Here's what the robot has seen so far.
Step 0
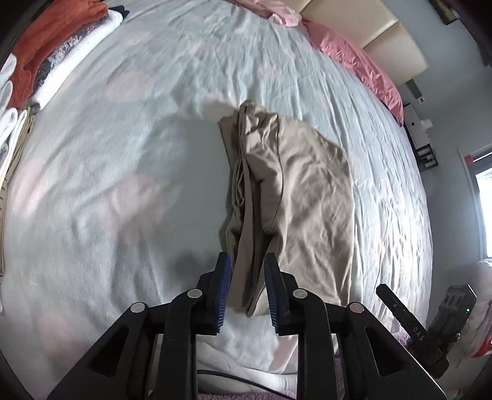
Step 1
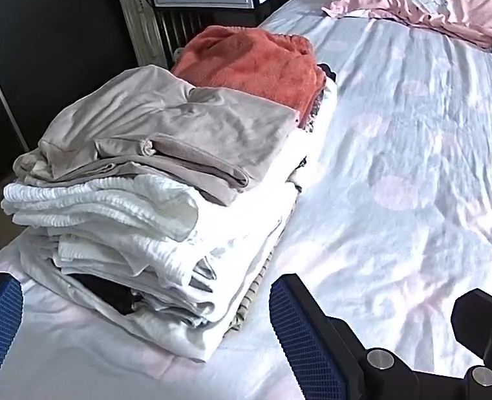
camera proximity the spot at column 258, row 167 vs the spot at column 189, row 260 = spot at column 189, row 260
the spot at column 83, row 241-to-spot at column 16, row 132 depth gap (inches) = 42
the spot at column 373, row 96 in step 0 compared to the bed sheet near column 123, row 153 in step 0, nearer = bed sheet near column 123, row 153 in step 0
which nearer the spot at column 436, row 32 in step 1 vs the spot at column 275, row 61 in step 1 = spot at column 275, row 61 in step 1
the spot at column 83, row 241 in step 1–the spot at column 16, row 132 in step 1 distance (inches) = 53
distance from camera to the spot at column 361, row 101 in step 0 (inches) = 26
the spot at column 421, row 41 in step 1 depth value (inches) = 37
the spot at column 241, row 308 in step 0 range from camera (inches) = 9
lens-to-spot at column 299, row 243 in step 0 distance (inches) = 11
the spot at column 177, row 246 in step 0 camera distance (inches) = 9
